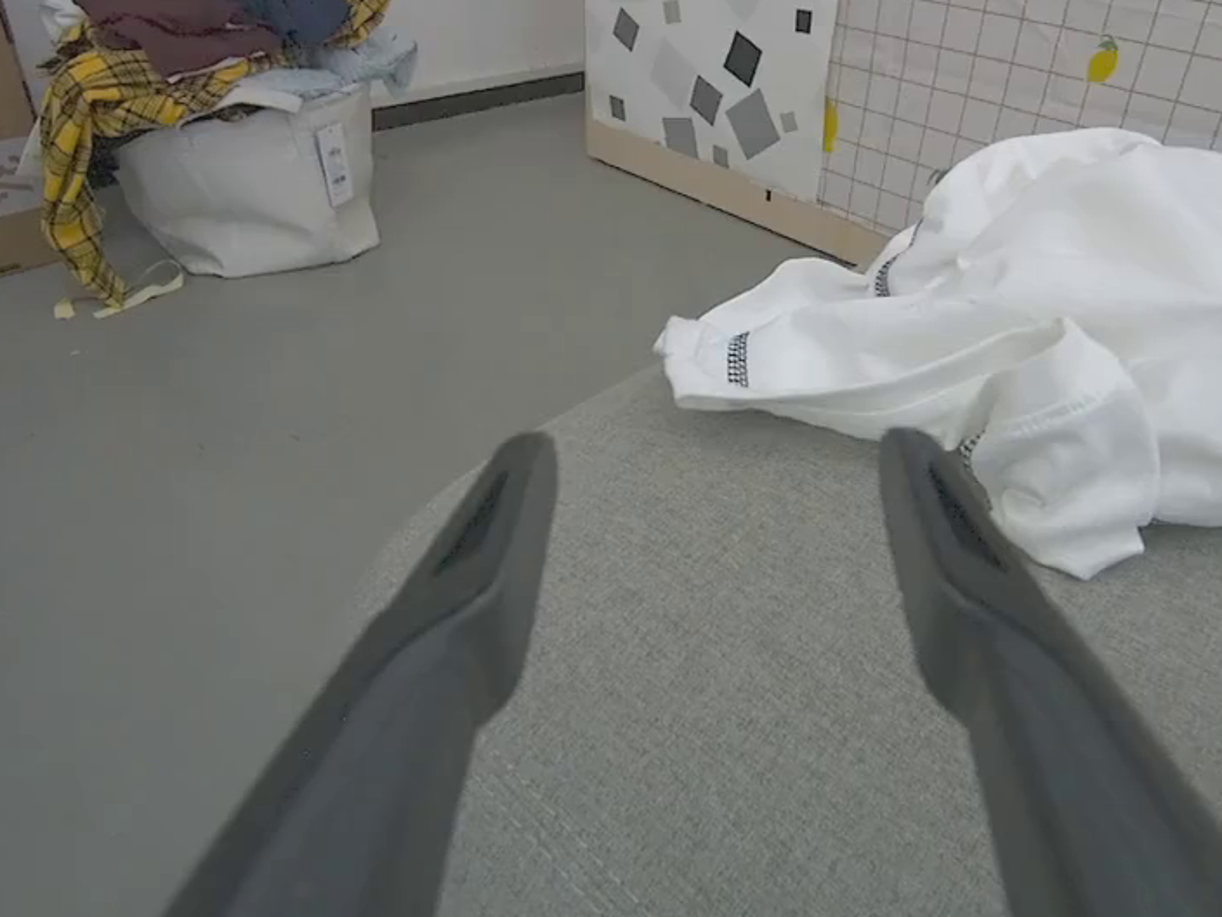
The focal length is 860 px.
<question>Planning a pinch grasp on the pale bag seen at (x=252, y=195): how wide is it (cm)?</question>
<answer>~22.8 cm</answer>
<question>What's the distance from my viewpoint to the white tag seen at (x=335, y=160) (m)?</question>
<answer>~1.238 m</answer>
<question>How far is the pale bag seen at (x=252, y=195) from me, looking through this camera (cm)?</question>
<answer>~120.1 cm</answer>
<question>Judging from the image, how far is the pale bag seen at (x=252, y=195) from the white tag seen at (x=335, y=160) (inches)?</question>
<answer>~4.9 in</answer>
